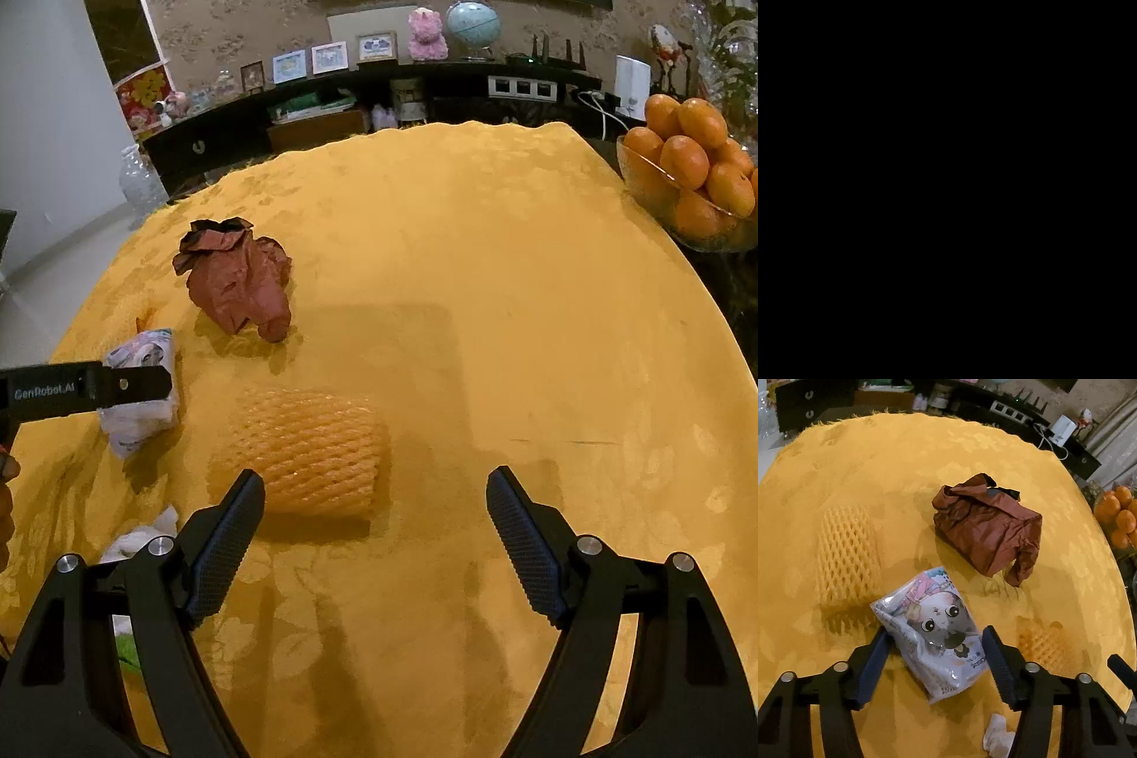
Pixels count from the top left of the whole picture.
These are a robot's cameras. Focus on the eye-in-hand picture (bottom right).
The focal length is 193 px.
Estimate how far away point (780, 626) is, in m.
0.101
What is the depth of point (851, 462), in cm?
17.5
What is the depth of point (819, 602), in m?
0.109
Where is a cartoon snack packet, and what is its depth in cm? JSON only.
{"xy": [932, 634], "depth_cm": 10.5}
